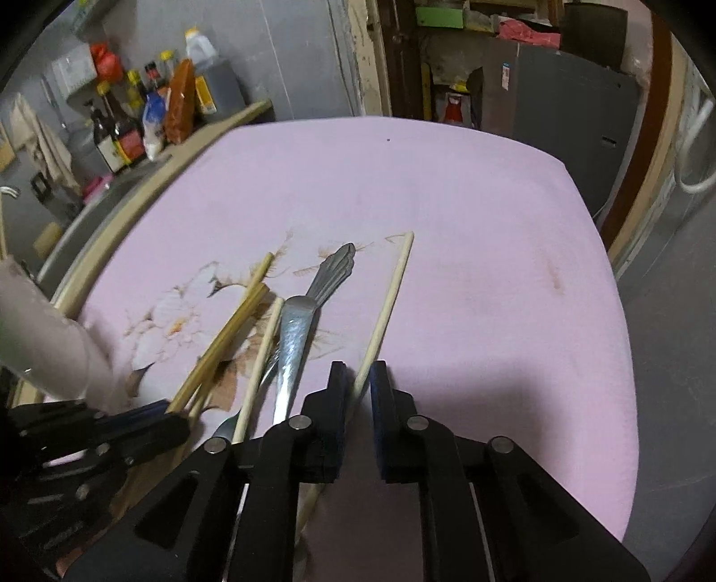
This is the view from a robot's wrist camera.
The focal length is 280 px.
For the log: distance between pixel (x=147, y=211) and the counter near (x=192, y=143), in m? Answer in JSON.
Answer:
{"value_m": 0.207}
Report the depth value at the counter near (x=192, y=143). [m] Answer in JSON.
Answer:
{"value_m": 0.404}
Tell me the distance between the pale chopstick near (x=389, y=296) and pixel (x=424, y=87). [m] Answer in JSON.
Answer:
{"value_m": 1.509}
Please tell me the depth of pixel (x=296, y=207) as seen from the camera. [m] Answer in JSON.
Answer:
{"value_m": 0.200}
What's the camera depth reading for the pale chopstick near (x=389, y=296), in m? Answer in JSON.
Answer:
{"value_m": 0.146}
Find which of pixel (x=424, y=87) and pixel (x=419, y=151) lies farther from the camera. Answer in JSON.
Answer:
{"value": "pixel (x=424, y=87)"}
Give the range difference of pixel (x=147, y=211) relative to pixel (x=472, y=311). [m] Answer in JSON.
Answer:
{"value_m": 0.165}
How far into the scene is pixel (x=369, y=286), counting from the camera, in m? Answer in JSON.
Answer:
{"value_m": 0.152}
